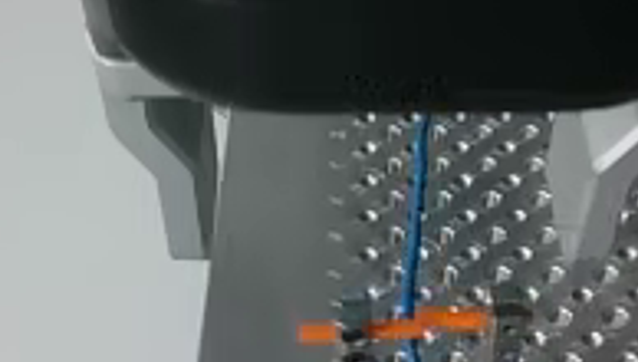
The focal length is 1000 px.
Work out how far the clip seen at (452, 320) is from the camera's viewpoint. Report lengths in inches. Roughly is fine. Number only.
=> 7
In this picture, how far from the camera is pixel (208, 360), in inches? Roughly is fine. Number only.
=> 14
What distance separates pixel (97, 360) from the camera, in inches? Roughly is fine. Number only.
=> 47
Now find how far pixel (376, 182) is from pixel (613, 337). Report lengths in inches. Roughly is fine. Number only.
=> 5
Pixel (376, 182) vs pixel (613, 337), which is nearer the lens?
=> pixel (613, 337)
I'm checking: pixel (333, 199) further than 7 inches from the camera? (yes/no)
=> Yes.
